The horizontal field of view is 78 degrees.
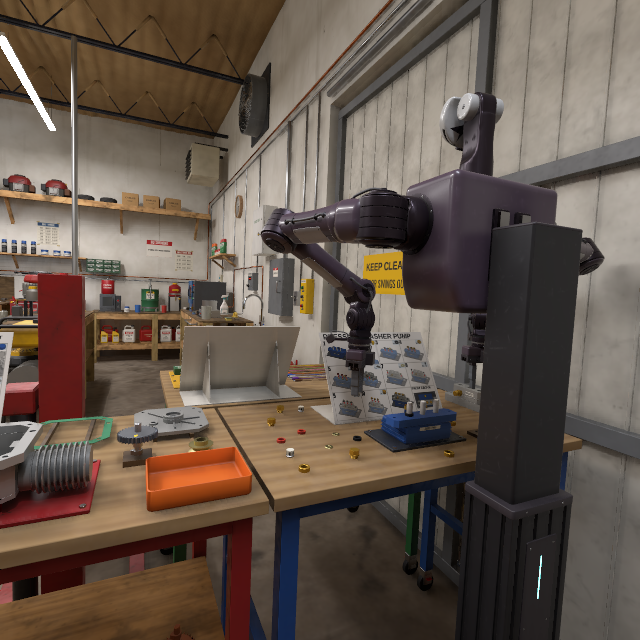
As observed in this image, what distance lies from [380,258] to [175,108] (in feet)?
17.282

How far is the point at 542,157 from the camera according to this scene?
4.643 feet

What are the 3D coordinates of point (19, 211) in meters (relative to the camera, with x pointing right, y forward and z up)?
(-4.678, 6.092, 1.689)

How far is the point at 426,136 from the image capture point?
6.530 feet

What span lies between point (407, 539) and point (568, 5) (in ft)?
7.121

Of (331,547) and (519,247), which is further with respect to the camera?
(331,547)

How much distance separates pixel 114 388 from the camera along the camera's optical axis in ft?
15.476

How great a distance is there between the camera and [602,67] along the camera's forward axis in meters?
1.233

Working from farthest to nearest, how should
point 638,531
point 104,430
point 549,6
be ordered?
1. point 549,6
2. point 638,531
3. point 104,430

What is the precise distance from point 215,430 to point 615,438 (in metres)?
1.168

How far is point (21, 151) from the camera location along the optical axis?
6038 mm

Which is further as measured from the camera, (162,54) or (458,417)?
(162,54)

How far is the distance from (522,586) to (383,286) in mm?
1753

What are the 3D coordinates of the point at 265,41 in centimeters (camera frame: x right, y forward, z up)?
(-59.0, 423.9, 301.7)

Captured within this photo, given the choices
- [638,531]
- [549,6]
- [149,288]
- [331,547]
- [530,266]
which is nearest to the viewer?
[530,266]

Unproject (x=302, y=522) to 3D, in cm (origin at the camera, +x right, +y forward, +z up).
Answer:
(-9.7, 216.8, -112.2)

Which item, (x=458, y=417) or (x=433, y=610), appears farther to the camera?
(x=433, y=610)

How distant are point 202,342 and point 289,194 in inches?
95.96

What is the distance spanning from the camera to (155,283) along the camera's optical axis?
699.3cm

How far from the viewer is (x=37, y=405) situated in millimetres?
1283

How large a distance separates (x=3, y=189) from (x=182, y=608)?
23.662 feet

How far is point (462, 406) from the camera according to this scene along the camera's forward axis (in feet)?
4.750

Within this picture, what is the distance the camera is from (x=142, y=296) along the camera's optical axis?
6649mm
